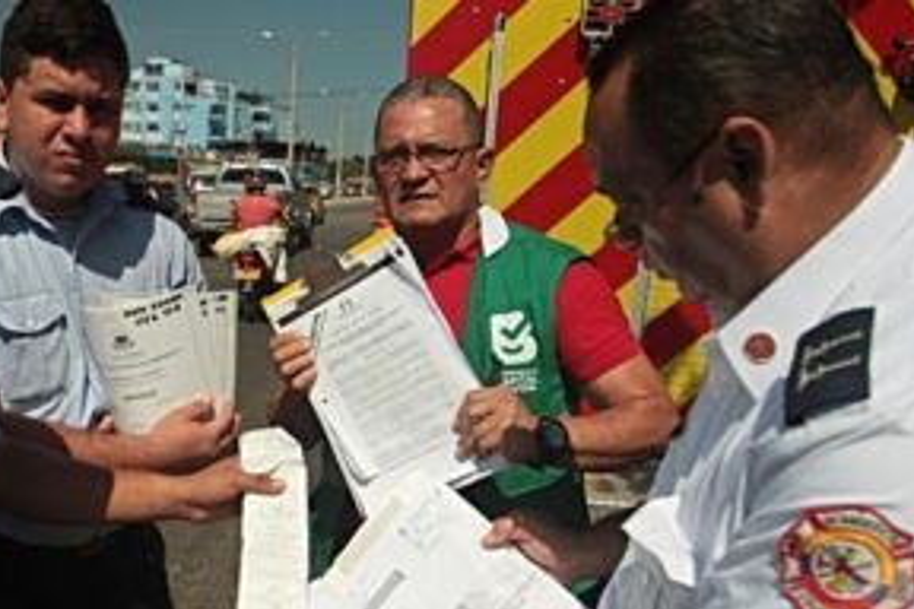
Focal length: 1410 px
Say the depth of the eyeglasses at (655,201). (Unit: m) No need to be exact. 1.28 m.
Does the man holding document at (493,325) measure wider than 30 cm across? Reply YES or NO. YES.
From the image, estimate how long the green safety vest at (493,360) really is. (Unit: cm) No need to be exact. 58 cm.
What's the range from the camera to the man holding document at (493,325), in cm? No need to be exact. 198 cm.
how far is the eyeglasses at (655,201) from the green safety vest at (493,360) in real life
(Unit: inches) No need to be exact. 28 in.
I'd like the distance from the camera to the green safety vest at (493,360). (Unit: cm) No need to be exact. 198 cm.
